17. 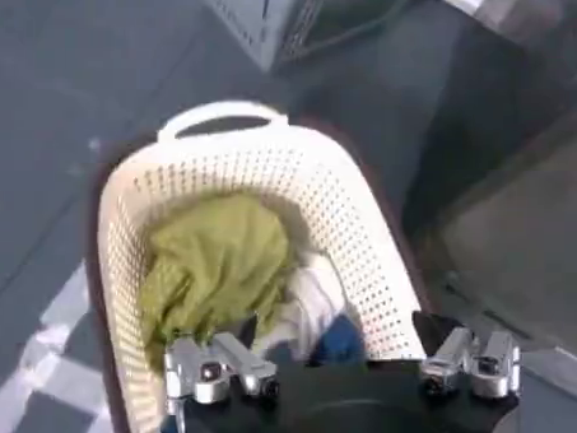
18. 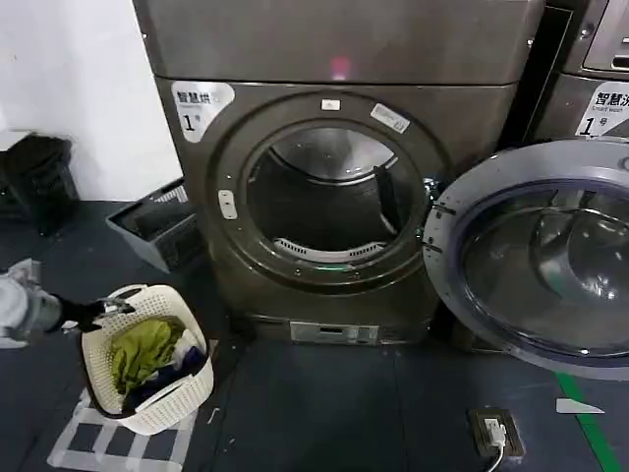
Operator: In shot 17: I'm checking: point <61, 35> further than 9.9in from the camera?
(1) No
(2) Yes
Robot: 2
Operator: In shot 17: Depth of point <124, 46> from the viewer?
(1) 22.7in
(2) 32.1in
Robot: 1
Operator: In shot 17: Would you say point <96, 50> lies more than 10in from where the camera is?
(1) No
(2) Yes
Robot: 2
